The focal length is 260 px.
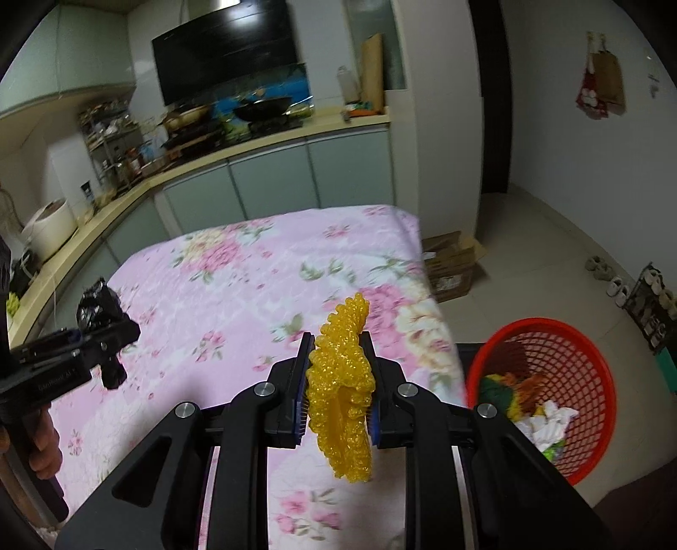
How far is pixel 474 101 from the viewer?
2.393 ft

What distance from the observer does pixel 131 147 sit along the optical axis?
3.619 ft

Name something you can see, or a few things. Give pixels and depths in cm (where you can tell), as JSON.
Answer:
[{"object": "yellow bumpy plastic sheet", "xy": [341, 388], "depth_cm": 7.9}, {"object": "rack", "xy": [646, 296]}, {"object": "bag", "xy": [96, 306]}, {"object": "basket", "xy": [593, 359]}, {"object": "cardboard box", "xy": [452, 262], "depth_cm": 101.9}]

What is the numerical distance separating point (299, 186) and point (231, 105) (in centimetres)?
80.5

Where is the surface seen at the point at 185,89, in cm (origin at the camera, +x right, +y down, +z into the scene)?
(-88.5, -111.1, 103.7)

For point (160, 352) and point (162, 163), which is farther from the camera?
point (162, 163)

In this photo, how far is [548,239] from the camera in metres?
1.348

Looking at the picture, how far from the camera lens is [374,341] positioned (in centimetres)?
25.2

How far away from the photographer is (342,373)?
80 mm

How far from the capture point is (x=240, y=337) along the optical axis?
0.287 metres

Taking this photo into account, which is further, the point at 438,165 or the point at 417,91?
the point at 438,165

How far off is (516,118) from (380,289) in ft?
7.615

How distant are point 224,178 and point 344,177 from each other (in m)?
0.556

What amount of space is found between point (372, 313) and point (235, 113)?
128.2 cm

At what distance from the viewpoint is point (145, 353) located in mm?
283

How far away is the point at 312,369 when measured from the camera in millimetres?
86

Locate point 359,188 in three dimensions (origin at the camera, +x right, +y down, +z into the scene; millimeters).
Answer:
(114, -431, 1203)

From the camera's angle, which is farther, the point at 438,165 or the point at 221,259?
the point at 438,165
